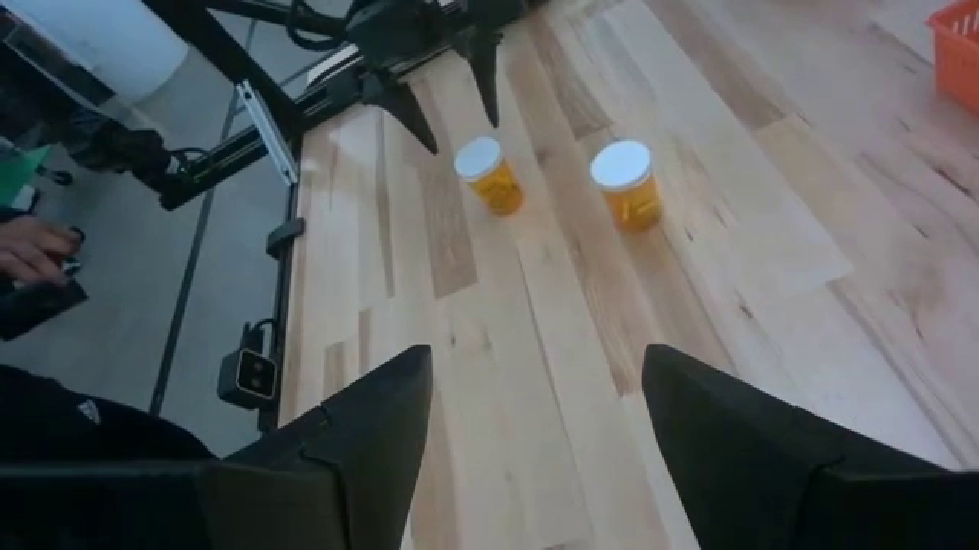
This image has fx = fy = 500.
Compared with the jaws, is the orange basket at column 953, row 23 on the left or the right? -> Right.
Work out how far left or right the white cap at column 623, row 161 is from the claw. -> 0.09 m to the right.
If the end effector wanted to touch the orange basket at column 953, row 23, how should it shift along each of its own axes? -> 0.30 m to the right, 0.10 m up and 0.28 m forward.
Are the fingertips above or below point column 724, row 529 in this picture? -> Above.
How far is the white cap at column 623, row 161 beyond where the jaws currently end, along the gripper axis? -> 0.28 m.
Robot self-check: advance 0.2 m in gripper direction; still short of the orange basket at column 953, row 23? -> Yes.
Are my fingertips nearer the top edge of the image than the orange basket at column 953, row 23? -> No.
